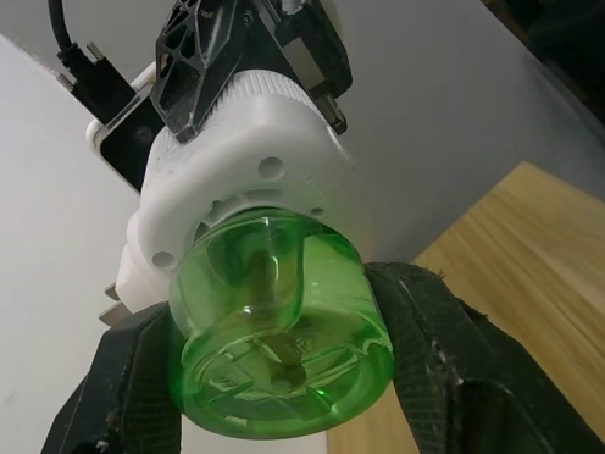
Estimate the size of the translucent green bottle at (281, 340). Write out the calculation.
Real size ≈ 4.9 cm
Edge pixels: (277, 210), (284, 436)
Size in the image = √((284 − 277)² + (436 − 210)²) = 226 px
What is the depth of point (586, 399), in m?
0.293
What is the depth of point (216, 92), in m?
0.119
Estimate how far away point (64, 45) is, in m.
0.186
